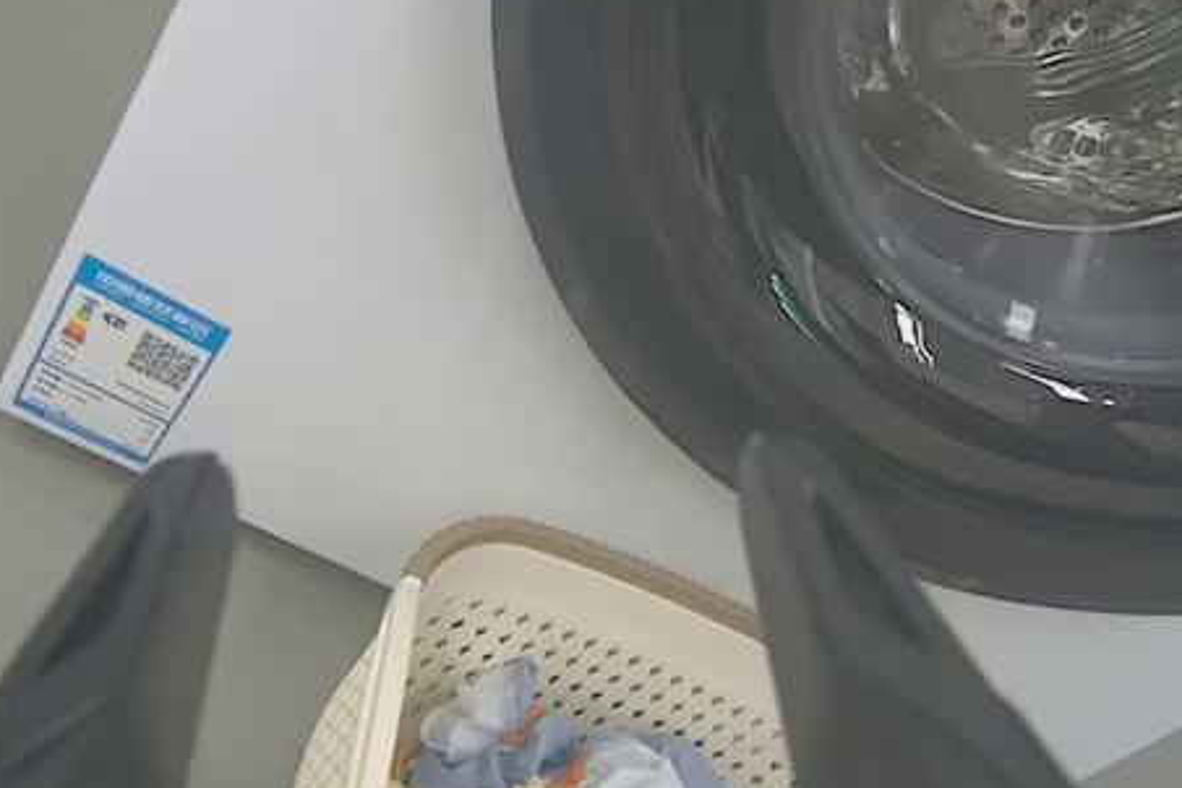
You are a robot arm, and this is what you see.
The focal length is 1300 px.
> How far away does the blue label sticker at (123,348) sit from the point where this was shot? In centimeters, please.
53.5 centimeters.
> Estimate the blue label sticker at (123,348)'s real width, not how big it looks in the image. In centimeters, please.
6.3 centimeters.
